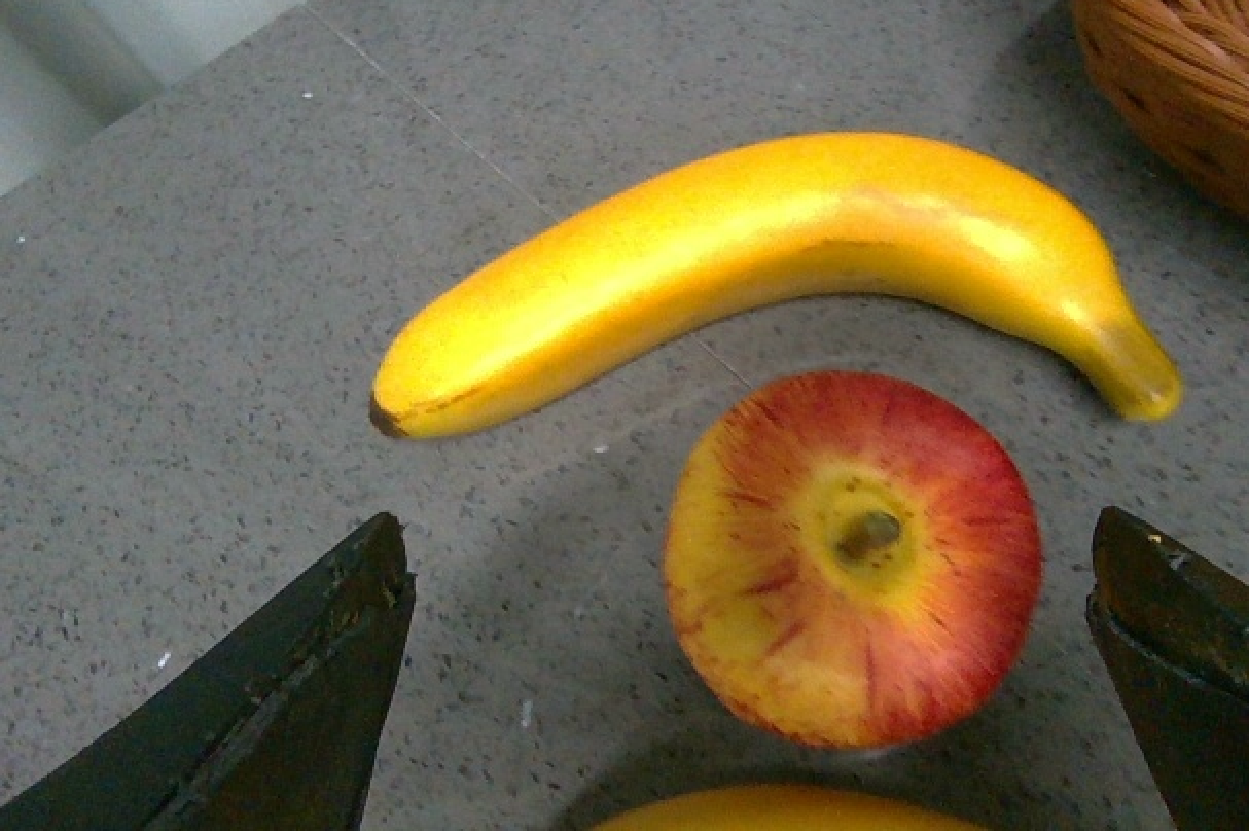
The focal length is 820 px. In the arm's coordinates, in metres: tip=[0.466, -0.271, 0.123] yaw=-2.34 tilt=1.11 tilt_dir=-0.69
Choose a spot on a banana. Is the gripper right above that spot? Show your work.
Banana: pixel (834, 212)
Where the gripper would land: (742, 598)
Offset right in the image ≈ 0.026 m
Offset up in the image ≈ 0.097 m
Image right, in the arm's axes = (cos(yaw), sin(yaw)) = (cos(-2.34), sin(-2.34)) = (-0.696, -0.718)
Image up, in the arm's axes = (-sin(yaw), cos(yaw)) = (0.718, -0.696)
Move = offset right × image right + offset up × image up = 0.026 × (-0.696, -0.718) + 0.097 × (0.718, -0.696) = (0.052, -0.086) m
New position = tip + move = (0.466, -0.271) + (0.052, -0.086) = (0.518, -0.357) m
Length of the move = √(0.052² + (-0.086)²) = 0.100 m
Lined up (within 0.02 m)? 0.100 ≥ 0.02, so no
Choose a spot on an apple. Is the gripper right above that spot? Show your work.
Apple: pixel (852, 548)
Where the gripper would land: (742, 598)
Offset right in the image ≈ 0.018 m
Offset up in the image ≈ 0.009 m
Image right, in the arm's axes = (cos(yaw), sin(yaw)) = (cos(-2.34), sin(-2.34)) = (-0.696, -0.718)
Image up, in the arm's axes = (-sin(yaw), cos(yaw)) = (0.718, -0.696)
Move = offset right × image right + offset up × image up = 0.018 × (-0.696, -0.718) + 0.009 × (0.718, -0.696) = (-0.006, -0.019) m
New position = tip + move = (0.466, -0.271) + (-0.006, -0.019) = (0.460, -0.290) m
Length of the move = √((-0.006)² + (-0.019)²) = 0.01992 m
Lined up (within 0.02 m)? 0.01992 < 0.02, so yes
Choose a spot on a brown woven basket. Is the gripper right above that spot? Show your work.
Brown woven basket: pixel (1200, 48)
Where the gripper would land: (742, 598)
Offset right in the image ≈ 0.104 m
Offset up in the image ≈ 0.113 m
Image right, in the arm's axes = (cos(yaw), sin(yaw)) = (cos(-2.34), sin(-2.34)) = (-0.696, -0.718)
Image up, in the arm's axes = (-sin(yaw), cos(yaw)) = (0.718, -0.696)
Move = offset right × image right + offset up × image up = 0.104 × (-0.696, -0.718) + 0.113 × (0.718, -0.696) = (0.009, -0.153) m
New position = tip + move = (0.466, -0.271) + (0.009, -0.153) = (0.475, -0.424) m
Length of the move = √(0.009² + (-0.153)²) = 0.153 m
Lined up (within 0.02 m)? 0.153 ≥ 0.02, so no
